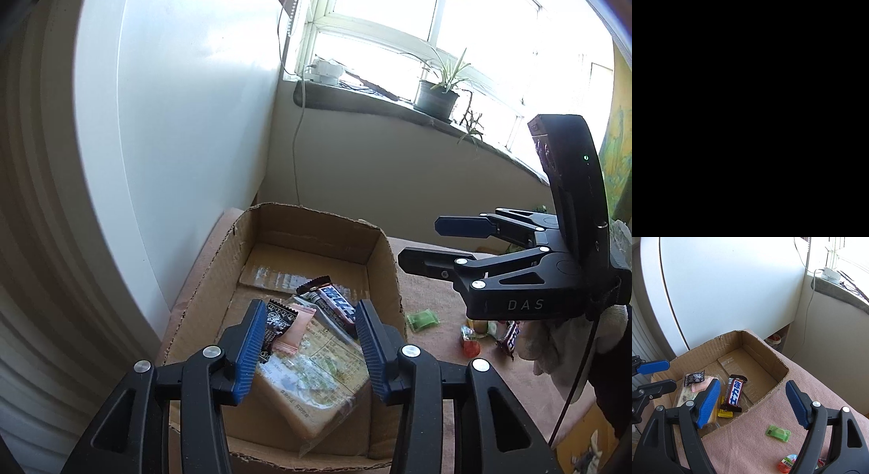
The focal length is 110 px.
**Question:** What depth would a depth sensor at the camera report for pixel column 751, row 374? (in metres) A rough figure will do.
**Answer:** 0.26 m

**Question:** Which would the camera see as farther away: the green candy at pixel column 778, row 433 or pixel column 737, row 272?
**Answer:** pixel column 737, row 272

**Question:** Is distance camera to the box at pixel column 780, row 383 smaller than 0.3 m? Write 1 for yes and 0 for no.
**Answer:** 1

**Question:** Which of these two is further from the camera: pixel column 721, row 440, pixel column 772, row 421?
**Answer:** pixel column 772, row 421

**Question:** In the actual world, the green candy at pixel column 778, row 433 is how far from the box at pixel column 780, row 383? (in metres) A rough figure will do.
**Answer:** 0.10 m

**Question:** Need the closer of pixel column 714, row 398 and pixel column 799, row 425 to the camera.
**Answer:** pixel column 714, row 398

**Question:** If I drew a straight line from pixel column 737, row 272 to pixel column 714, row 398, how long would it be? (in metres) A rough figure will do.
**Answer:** 0.29 m

